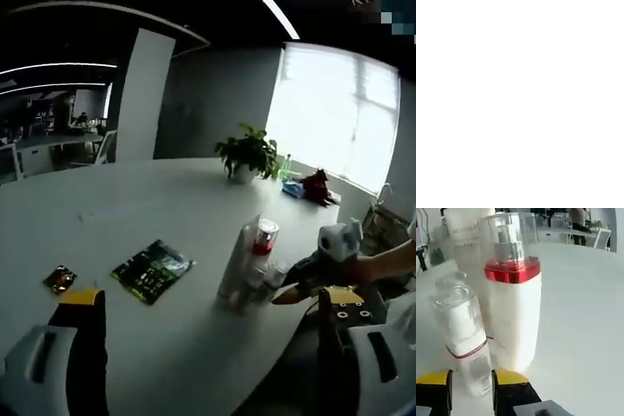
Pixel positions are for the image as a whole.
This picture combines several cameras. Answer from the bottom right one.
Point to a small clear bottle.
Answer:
(460, 334)

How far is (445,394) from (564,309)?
0.853 feet

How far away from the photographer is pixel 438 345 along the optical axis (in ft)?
0.66

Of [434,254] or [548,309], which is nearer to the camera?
[548,309]

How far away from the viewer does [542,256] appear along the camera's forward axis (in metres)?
0.63

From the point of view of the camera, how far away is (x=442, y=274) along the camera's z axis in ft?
1.69

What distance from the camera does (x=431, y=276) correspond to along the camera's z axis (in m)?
0.51

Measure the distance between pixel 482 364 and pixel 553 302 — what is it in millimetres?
225

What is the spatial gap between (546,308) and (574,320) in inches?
2.50

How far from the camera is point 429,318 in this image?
262 mm

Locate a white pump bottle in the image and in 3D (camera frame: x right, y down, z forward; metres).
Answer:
[514,306], at (-0.004, -0.004, 0.107)

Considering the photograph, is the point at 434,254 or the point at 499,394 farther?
the point at 434,254

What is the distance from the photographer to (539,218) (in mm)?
4569

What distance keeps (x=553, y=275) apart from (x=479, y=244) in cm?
35.4

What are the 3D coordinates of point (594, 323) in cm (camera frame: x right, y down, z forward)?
(14.1, 2.2, 24.4)

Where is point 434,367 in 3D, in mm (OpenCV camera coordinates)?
(-112, 81, 165)

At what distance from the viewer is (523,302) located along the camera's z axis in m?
0.11

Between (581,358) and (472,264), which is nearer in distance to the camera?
(472,264)

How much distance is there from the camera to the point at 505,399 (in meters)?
0.07

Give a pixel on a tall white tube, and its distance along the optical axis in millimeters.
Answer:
(468, 231), 112 millimeters
